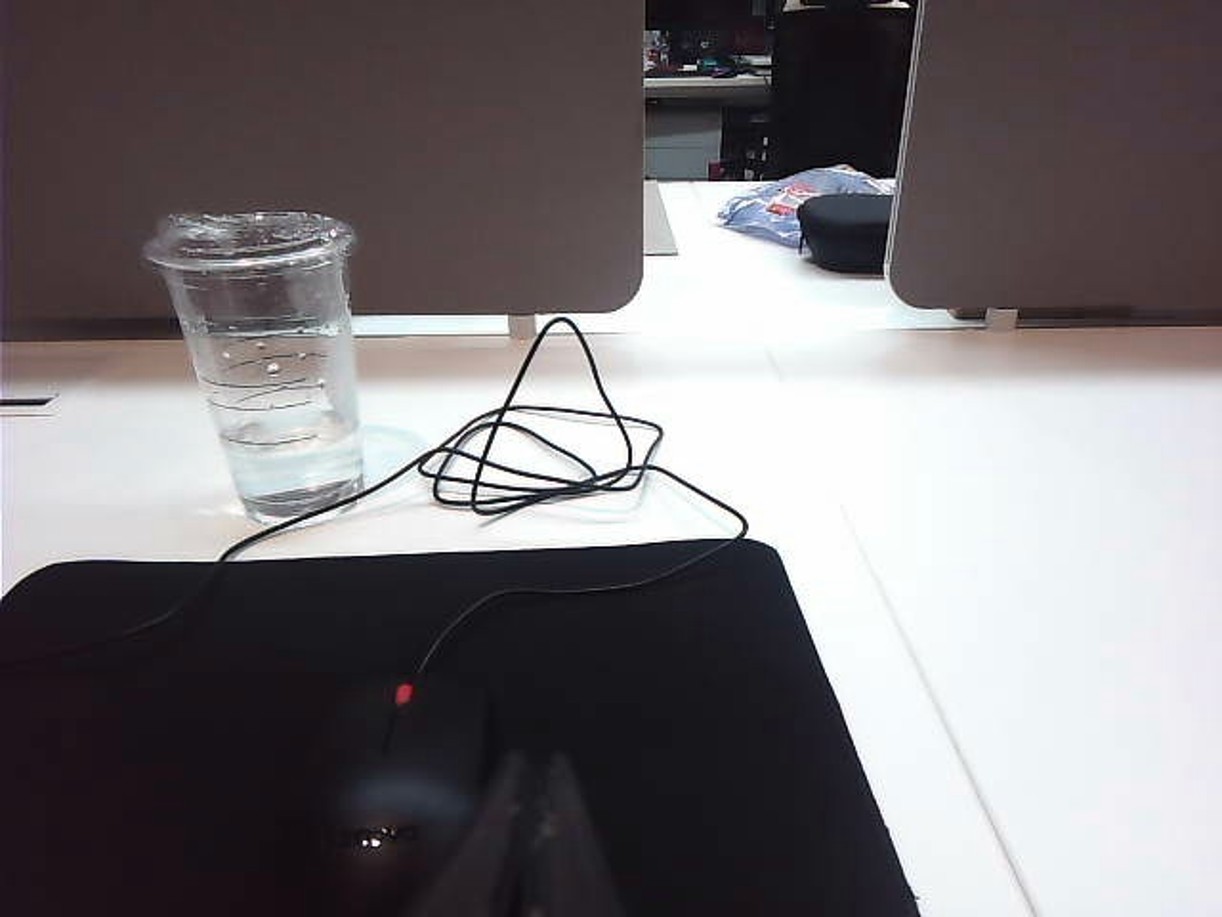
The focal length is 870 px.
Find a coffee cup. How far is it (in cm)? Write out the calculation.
Position in the image: (260, 365)
Edge pixels: (247, 215), (262, 522)
Apparent size = √((262 - 247)² + (522 - 215)²) = 307 px
Physical size ≈ 15.8 cm
Distance from the camera = focal length × physical size / apparent size = 870 × 15.8 / 307 = 44.8 cm
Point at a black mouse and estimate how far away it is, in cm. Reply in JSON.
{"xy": [392, 774], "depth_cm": 26.2}
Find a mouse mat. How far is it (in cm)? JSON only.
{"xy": [631, 660], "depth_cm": 35.5}
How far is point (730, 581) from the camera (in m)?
0.404
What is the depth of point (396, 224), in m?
0.685
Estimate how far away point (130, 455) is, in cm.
53.9
